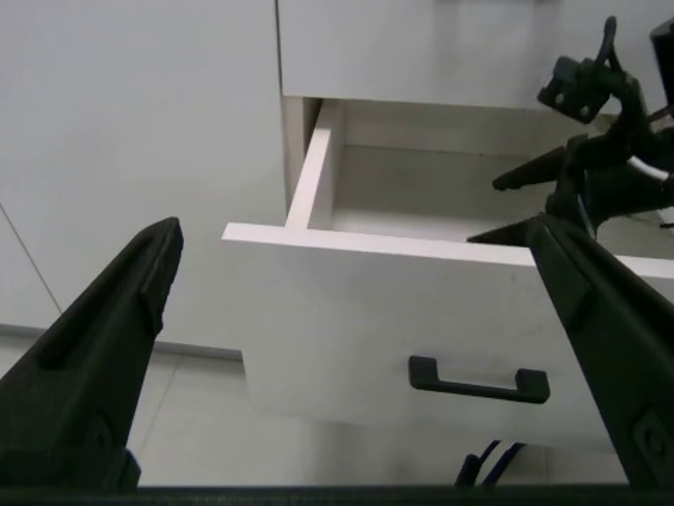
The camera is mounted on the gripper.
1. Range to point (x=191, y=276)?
0.631m
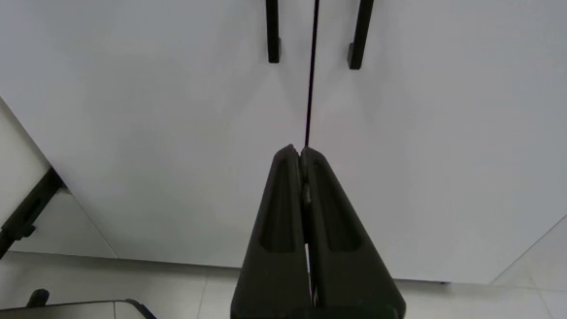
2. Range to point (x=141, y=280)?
0.725m
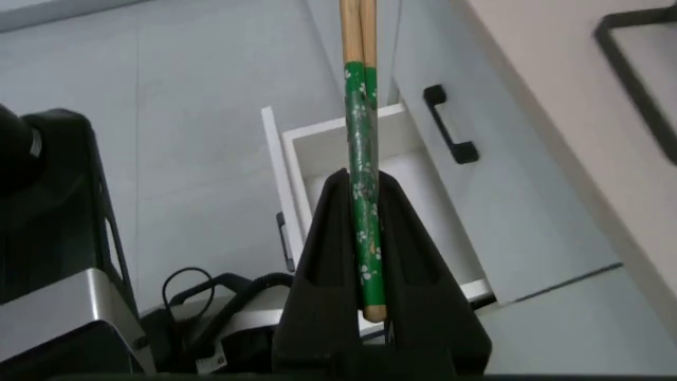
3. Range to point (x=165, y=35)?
1.466m
